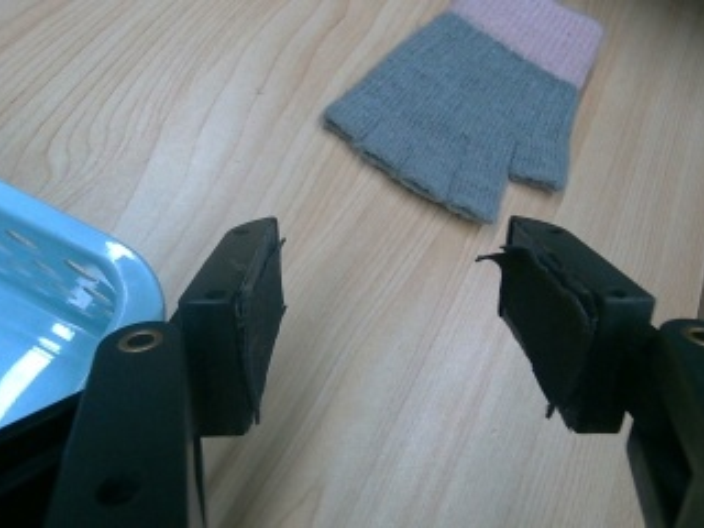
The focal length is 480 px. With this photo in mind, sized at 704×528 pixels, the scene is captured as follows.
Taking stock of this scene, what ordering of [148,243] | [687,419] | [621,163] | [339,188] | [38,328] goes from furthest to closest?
[621,163], [339,188], [148,243], [38,328], [687,419]

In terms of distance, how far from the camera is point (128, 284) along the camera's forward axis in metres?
0.097

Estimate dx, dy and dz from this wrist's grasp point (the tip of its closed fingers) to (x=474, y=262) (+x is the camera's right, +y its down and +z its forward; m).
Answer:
(0.042, -0.002, 0.100)

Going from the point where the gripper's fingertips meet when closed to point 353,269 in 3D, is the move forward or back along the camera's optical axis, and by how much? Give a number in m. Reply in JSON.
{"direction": "forward", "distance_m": 0.087}

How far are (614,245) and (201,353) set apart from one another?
0.713 feet

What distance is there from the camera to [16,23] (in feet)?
0.707

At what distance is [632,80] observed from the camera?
280 millimetres

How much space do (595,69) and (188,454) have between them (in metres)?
0.309

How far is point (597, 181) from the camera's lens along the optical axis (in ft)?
0.801

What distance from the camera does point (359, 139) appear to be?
0.217 meters

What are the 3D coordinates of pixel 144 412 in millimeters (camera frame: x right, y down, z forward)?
(-26, 19, 60)

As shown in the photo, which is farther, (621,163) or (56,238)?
(621,163)

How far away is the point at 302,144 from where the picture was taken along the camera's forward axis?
0.218m

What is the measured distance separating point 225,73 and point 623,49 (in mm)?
241

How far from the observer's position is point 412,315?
19.6cm

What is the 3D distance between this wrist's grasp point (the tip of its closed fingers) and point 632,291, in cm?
4.9

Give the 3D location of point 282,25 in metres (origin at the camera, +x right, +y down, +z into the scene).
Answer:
(-0.035, -0.122, 0.244)

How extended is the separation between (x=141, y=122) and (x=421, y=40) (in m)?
0.149

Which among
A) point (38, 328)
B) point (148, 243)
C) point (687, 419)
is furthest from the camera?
point (148, 243)

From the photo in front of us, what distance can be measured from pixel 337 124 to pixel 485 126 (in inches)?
3.01

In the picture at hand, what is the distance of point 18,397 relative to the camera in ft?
0.519

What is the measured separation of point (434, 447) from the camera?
0.584 feet

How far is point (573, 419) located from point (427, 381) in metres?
0.106

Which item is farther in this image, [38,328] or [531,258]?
[38,328]

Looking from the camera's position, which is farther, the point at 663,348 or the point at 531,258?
the point at 531,258

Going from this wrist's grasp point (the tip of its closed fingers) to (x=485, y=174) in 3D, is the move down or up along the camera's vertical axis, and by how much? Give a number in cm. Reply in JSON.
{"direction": "up", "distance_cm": 4.4}

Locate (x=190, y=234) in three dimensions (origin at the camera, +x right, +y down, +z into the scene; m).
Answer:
(-0.064, -0.012, 0.191)
